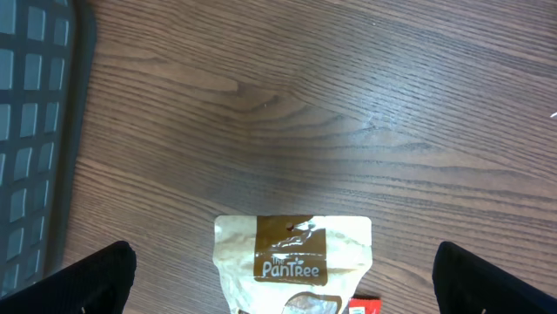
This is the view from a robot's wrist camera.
1. if the hand moves 8 in straight ahead, does it still fall short of the Pantree pouch
A: Yes
B: No
B
2. To get the Pantree pouch straight ahead of the gripper, up or down in its camera view?
A: up
B: down
B
